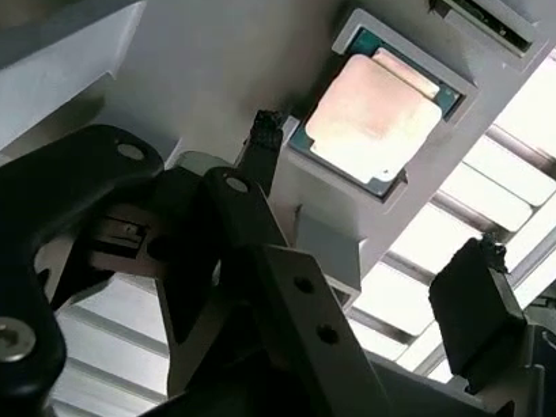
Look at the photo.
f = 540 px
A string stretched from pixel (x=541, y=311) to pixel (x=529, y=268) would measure 41.8 in.
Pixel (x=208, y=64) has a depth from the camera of 8.7 in.
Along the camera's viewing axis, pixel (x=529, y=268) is 10.3 in out.
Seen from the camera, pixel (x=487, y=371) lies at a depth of 4.5 in.
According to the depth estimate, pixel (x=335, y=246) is 9.4 in from the camera.
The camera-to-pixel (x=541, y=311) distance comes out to 46.7 in.
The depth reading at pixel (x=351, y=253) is 9.5 in.
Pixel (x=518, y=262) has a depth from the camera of 10.2 in.
